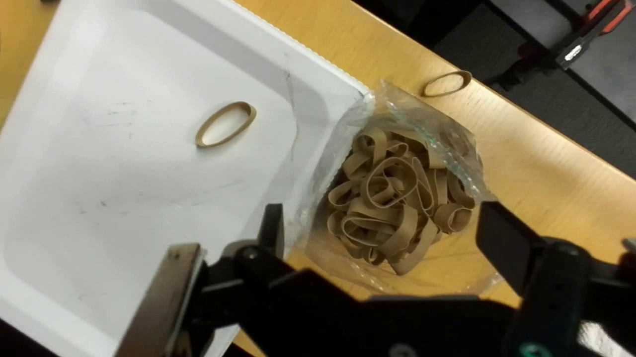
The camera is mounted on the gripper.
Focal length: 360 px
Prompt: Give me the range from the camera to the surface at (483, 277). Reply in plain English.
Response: Looking through the camera, the surface at (483, 277) is about 31.1 centimeters away.

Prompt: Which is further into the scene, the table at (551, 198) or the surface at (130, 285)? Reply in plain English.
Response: Between the table at (551, 198) and the surface at (130, 285), the object deeper in the scene is the table at (551, 198).

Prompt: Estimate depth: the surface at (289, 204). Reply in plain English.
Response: From where the picture was taken, the surface at (289, 204) is about 30.6 centimeters away.

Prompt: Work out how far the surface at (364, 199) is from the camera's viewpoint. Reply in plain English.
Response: From the look of it, the surface at (364, 199) is 28.9 centimeters from the camera.

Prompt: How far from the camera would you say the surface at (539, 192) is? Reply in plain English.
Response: The depth of the surface at (539, 192) is 44.5 centimeters.

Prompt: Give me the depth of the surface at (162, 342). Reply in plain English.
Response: Measured from the camera, the surface at (162, 342) is 7.9 centimeters away.

